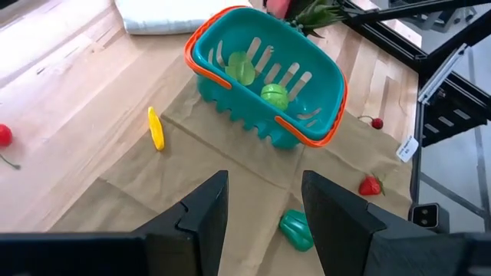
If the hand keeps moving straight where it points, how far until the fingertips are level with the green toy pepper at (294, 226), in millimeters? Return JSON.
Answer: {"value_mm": 178}
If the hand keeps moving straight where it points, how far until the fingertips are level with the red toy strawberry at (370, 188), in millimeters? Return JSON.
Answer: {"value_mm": 265}
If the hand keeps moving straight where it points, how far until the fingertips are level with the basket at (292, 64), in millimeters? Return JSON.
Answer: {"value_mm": 350}
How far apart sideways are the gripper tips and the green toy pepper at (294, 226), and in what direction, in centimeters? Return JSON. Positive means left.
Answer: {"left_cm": -5.3}
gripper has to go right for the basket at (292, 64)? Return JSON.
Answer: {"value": true}
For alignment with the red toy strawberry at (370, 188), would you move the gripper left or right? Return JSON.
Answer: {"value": "right"}
